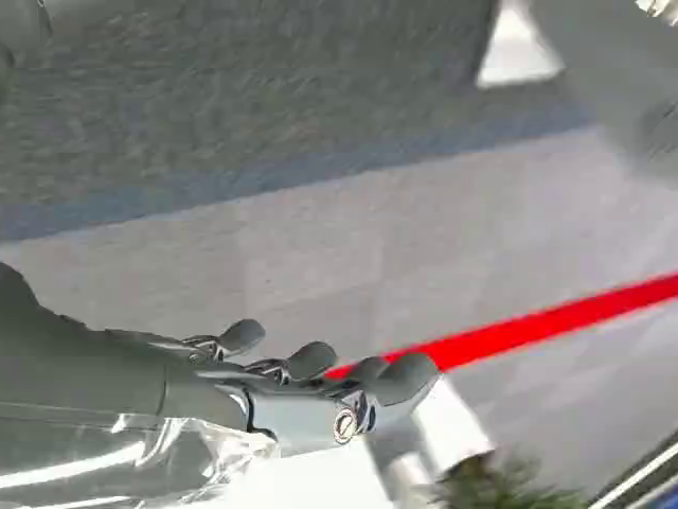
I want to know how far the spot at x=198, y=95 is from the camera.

Looks like 91.6 centimeters.

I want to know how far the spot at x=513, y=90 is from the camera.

Looks like 122.3 centimeters.

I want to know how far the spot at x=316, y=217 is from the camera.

Looks like 122.9 centimeters.

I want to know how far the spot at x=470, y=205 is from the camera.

Looks like 143.3 centimeters.

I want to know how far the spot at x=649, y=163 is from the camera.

Looks like 86.5 centimeters.

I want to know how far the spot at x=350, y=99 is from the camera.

Looks like 104.8 centimeters.

